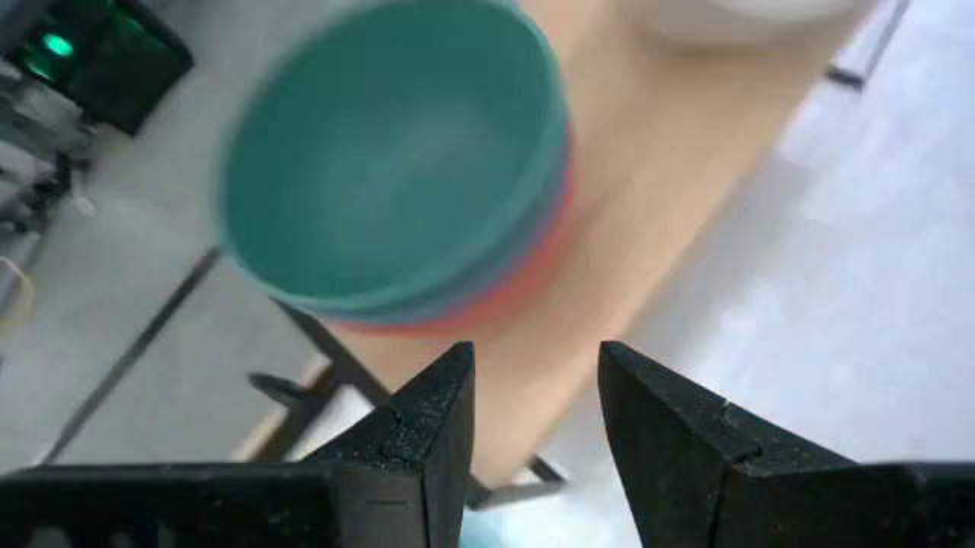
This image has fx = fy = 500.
- How far is the bowl @ <398, 151> beyond where the jaws currently end, along the gripper axis in cm?
- The bowl @ <398, 151> is 15.8 centimetres ahead.
- How far is the bowl @ <398, 151> displaced vertically from the end effector's aim, in the end effector frame in cm?
- Shift 3.1 centimetres up to line up.
- Does the bowl @ <398, 151> lie on the left-hand or right-hand side of the gripper?
- Left, judging by the image.
